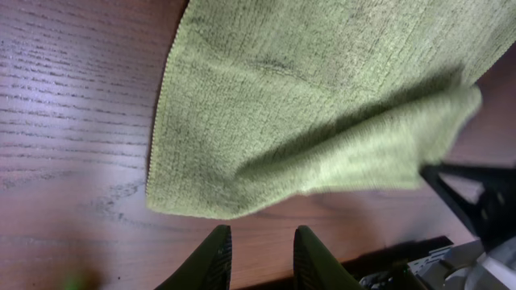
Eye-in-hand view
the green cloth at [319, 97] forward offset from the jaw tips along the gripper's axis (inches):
5.5
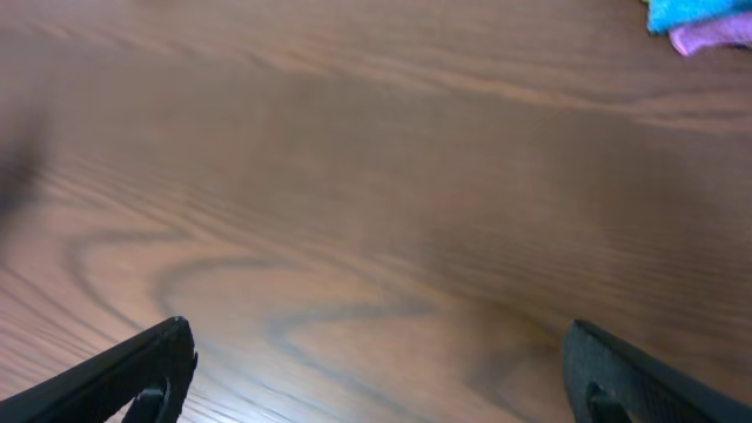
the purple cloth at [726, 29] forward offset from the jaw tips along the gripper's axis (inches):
9.5
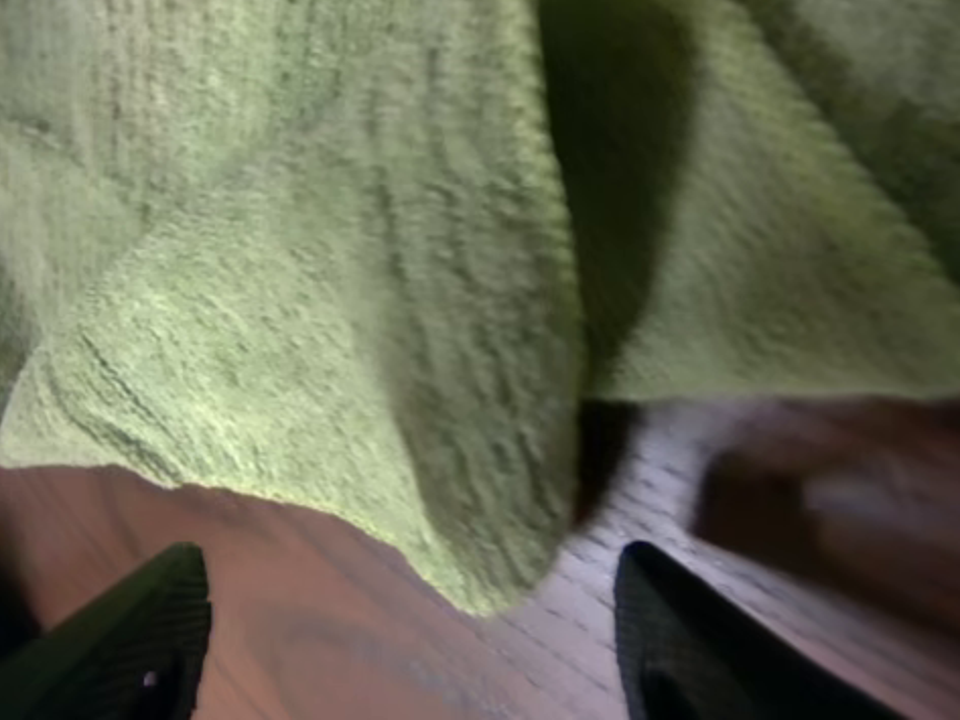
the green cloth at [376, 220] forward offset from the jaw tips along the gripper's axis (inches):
1.0
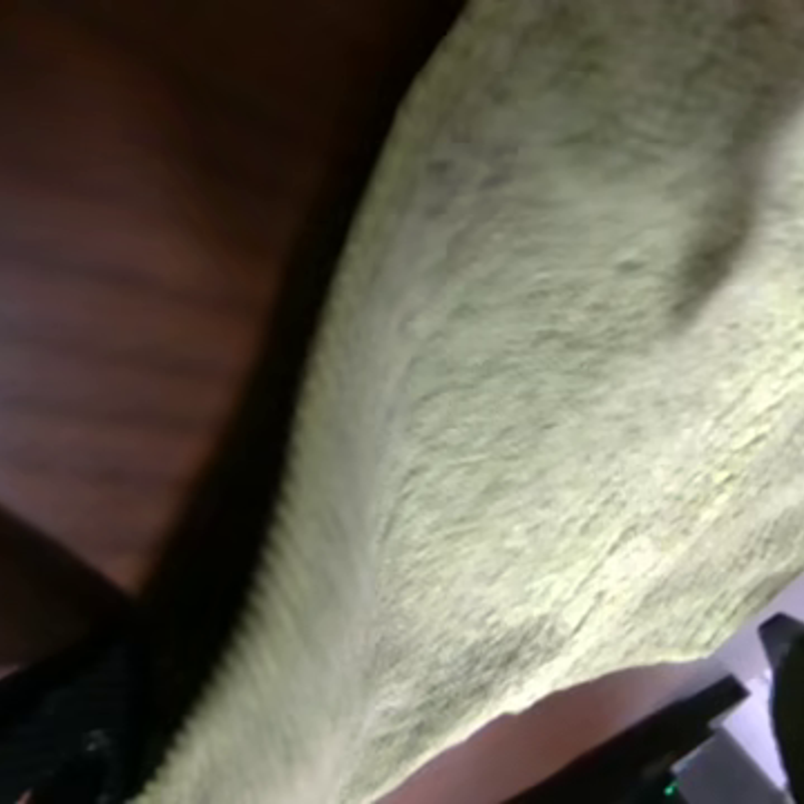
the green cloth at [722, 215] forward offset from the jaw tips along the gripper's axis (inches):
1.6
